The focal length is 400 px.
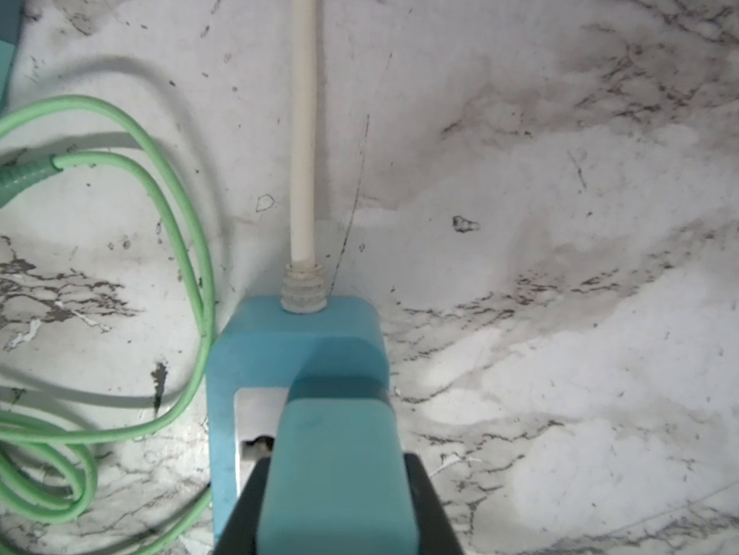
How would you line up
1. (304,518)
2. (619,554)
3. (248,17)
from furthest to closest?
1. (619,554)
2. (248,17)
3. (304,518)

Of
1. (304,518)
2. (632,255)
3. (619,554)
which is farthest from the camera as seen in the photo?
(619,554)

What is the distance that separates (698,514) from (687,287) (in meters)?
0.07

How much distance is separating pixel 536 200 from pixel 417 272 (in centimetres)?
3.7

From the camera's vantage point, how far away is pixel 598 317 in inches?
4.85

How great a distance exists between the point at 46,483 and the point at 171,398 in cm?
4.7

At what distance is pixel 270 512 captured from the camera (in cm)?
6.3

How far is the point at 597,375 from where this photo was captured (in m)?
0.13

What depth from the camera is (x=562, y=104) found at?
107mm

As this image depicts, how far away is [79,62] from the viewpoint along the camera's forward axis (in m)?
0.09

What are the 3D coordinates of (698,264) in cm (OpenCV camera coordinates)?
(9.3, -0.4, 12.2)

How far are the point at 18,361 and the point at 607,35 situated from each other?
0.18 m

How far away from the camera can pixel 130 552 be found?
0.420 ft

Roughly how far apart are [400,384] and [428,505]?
0.143 feet

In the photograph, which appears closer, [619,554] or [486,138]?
[486,138]

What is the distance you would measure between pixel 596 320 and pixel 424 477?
0.07 m

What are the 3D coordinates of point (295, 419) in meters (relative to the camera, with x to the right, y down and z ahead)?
(-0.015, 0.026, 0.080)

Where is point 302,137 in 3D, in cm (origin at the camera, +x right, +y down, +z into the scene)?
(-1.7, -3.3, 9.8)

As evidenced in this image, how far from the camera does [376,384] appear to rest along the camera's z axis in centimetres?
9.3

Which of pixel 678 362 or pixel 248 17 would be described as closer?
pixel 248 17

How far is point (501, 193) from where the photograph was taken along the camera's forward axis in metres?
0.11

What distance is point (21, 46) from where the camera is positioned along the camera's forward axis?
90 mm

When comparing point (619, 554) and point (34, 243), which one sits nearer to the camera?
point (34, 243)
